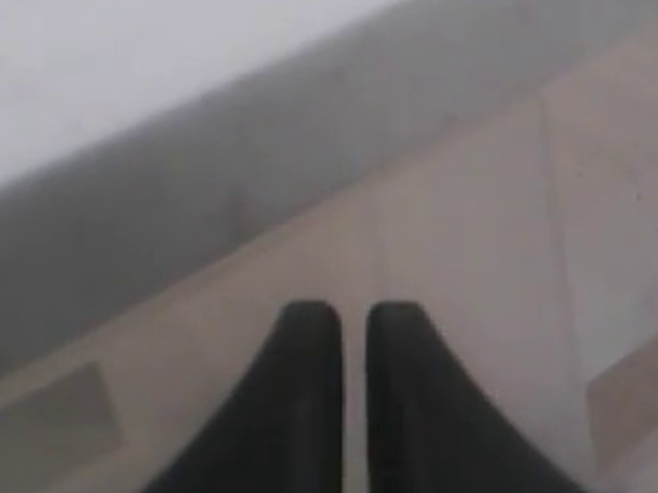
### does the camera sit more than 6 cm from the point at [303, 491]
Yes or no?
yes

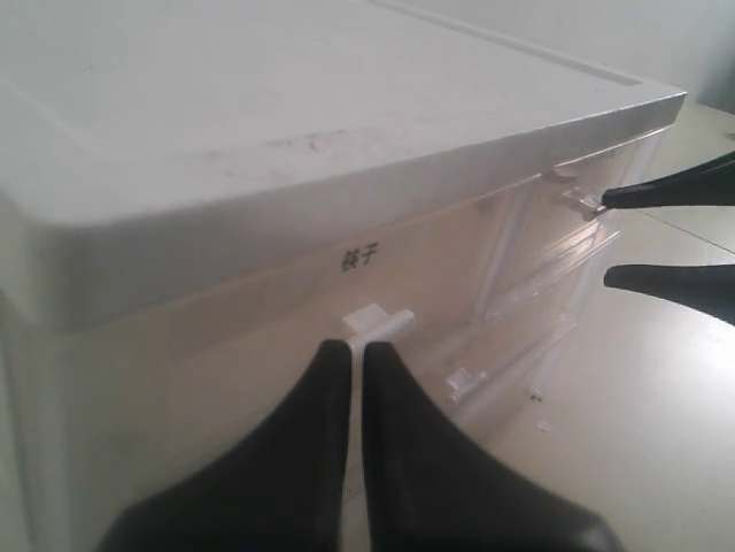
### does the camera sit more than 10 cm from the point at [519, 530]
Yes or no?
no

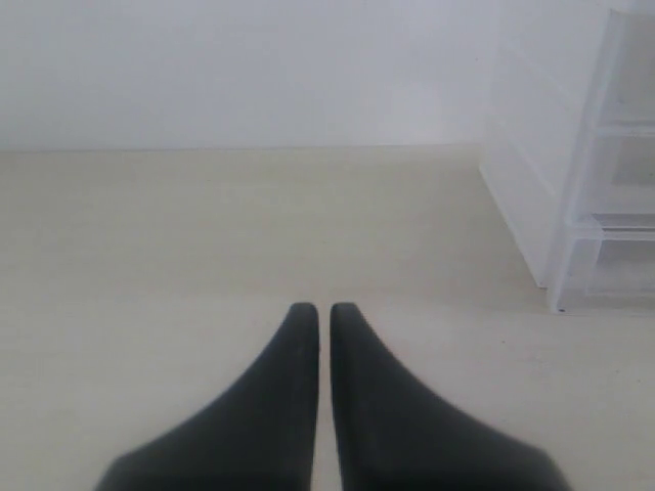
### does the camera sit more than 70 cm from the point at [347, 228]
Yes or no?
no

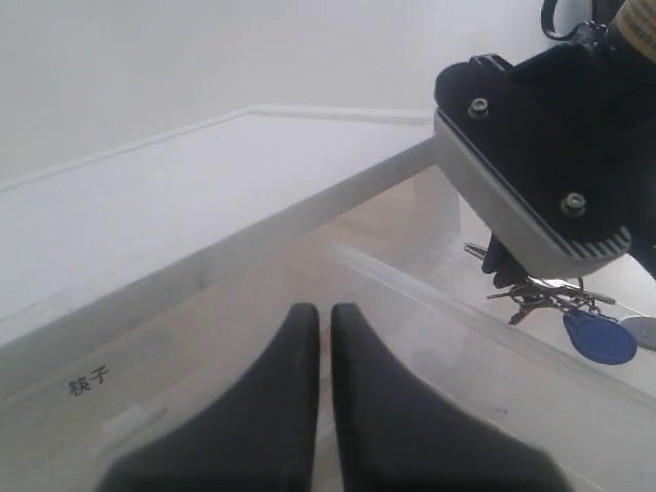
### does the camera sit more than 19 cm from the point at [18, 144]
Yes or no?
yes

